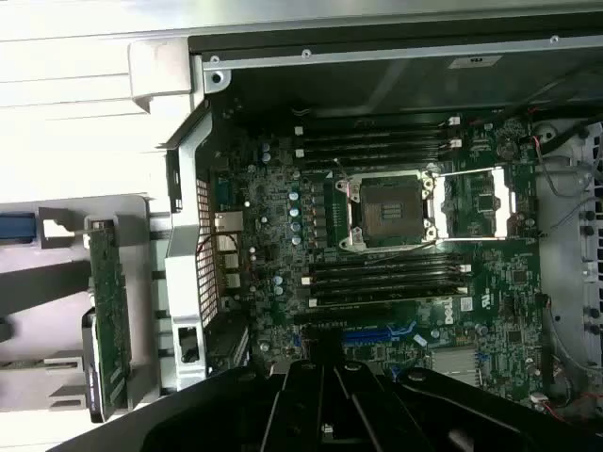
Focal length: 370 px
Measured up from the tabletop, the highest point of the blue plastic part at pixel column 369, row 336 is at 0.024 meters.
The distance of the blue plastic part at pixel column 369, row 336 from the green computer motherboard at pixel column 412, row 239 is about 0.101 meters.
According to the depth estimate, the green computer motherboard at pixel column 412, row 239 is 0.352 meters from the camera.
